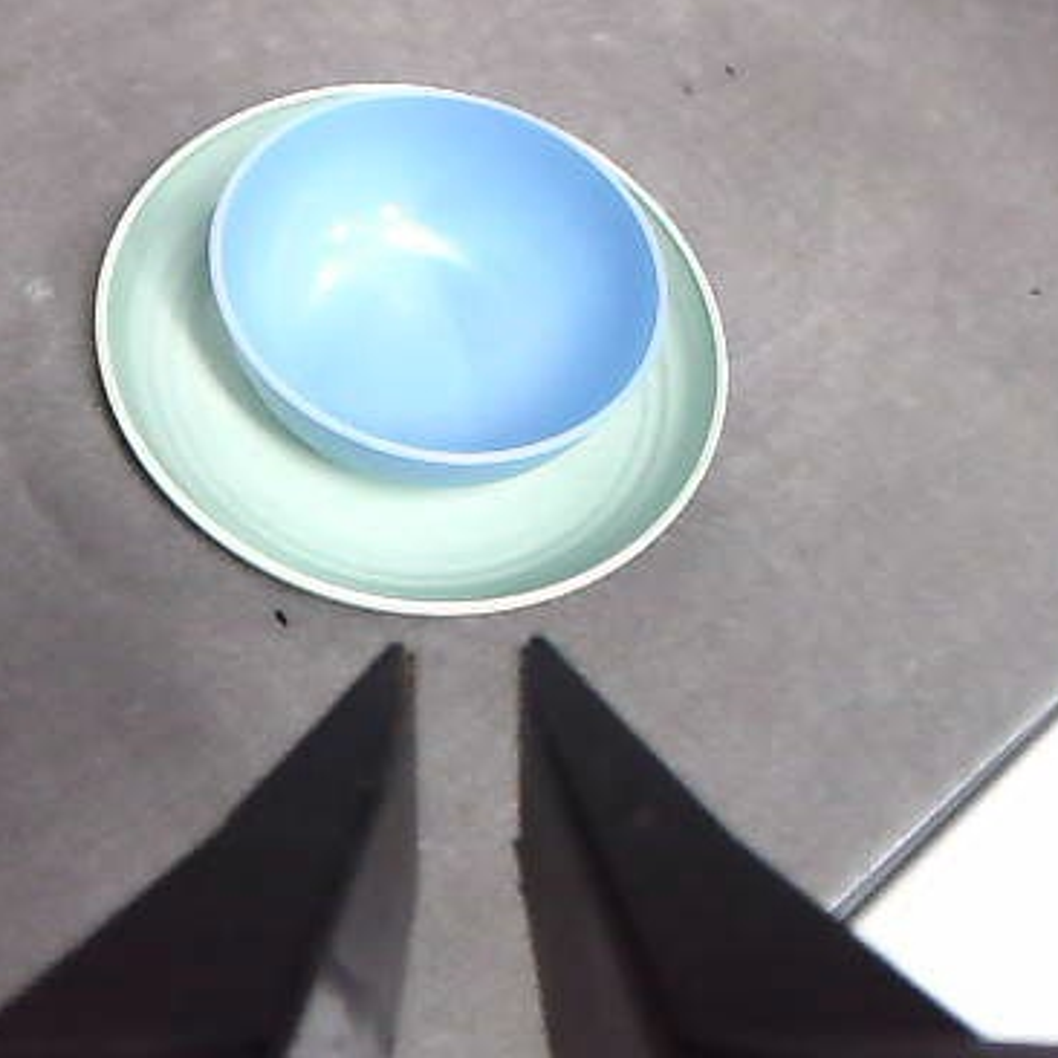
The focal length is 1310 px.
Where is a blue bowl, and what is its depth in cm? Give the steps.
Pixel: (437, 278)
Edges: (254, 385), (613, 180)
Size in the image = √((613 - 254)² + (385 - 180)²) = 413 px
Real size ≈ 13.7 cm
Depth = focal length × real size / size in the image = 1310 × 13.7 / 413 = 43.5 cm
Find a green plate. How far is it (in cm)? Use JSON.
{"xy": [411, 550], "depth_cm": 39.3}
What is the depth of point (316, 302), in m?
0.440
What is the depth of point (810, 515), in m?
0.431
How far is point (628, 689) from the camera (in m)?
0.388
